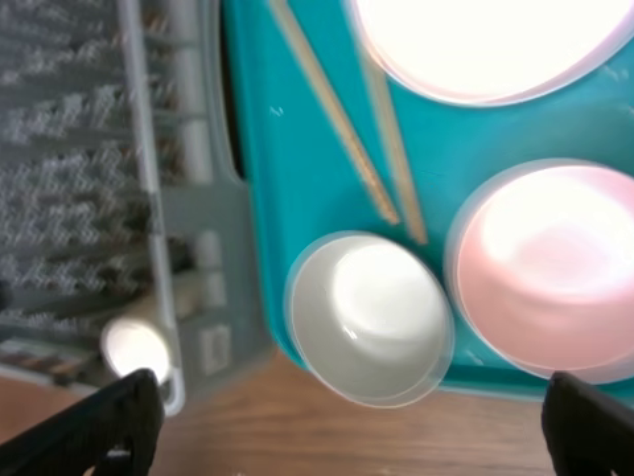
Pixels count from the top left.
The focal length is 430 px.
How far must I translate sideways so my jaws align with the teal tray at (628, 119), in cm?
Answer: right 16.2
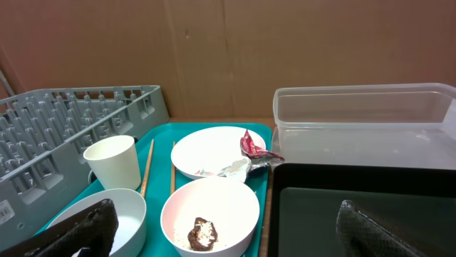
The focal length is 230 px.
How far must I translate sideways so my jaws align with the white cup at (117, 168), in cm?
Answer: left 17.0
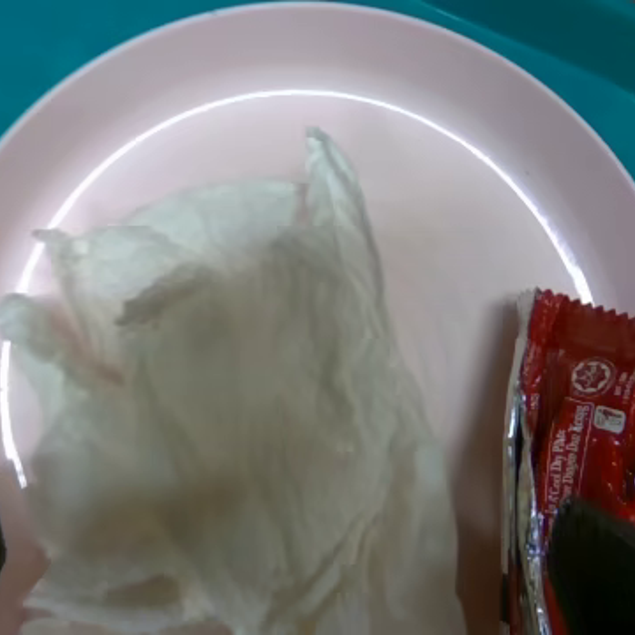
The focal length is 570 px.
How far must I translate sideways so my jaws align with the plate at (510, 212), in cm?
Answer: right 6.5
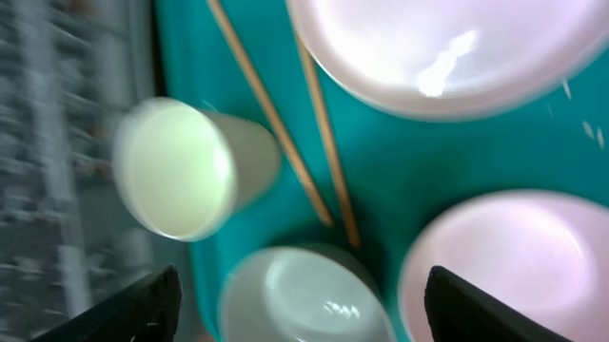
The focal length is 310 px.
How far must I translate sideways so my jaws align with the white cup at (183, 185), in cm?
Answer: left 7.6
